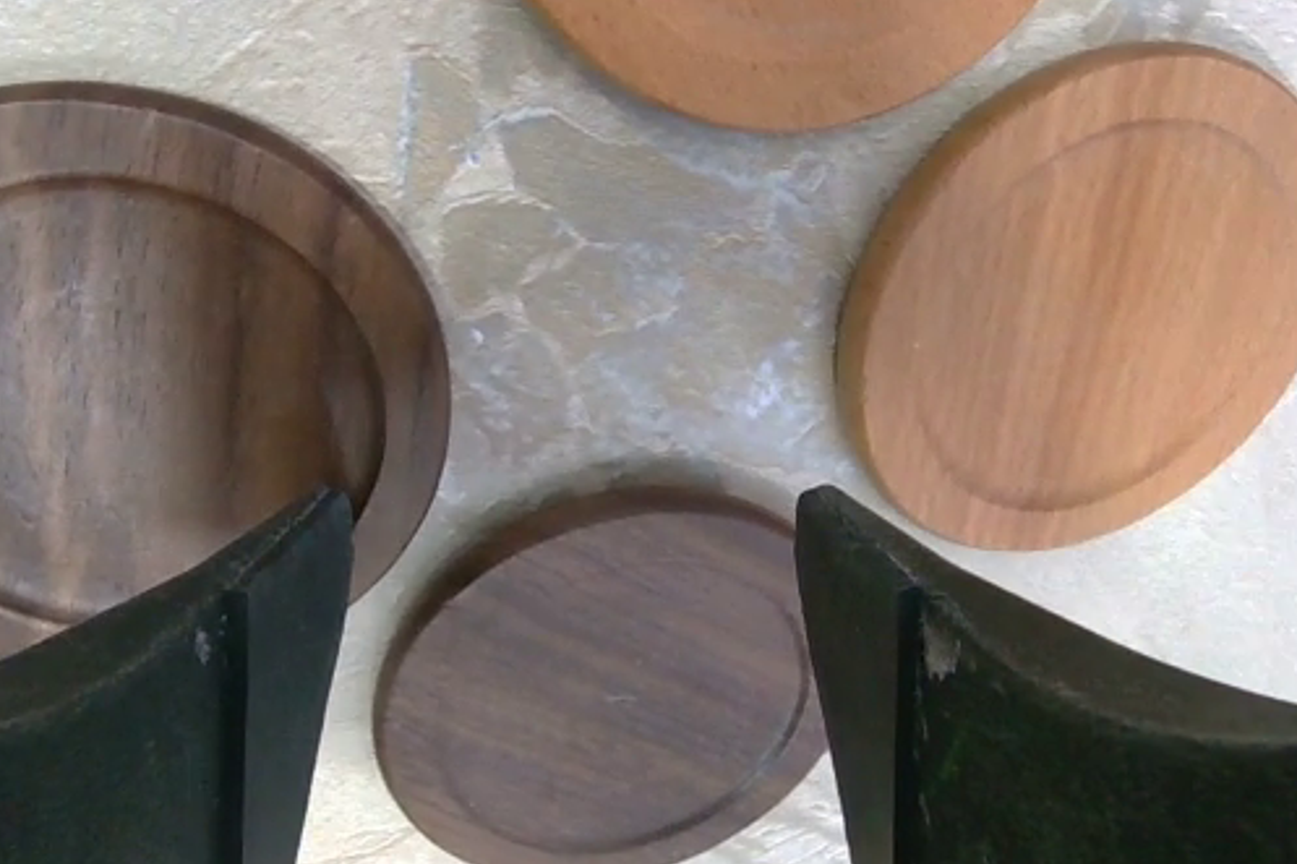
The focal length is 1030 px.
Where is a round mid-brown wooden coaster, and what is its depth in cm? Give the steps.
Position in the image: (1089, 298)
Edges: (889, 495), (1289, 94)
Apparent size = √((1289 - 889)² + (495 - 94)²) = 566 px
True size ≈ 8.8 cm
Depth = focal length · true size / apparent size = 1030 · 8.8 / 566 = 16.0 cm
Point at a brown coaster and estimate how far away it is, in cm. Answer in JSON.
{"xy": [69, 330], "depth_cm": 13.3}
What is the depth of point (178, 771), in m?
0.086
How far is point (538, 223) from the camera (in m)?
0.146
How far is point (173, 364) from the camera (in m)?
0.138
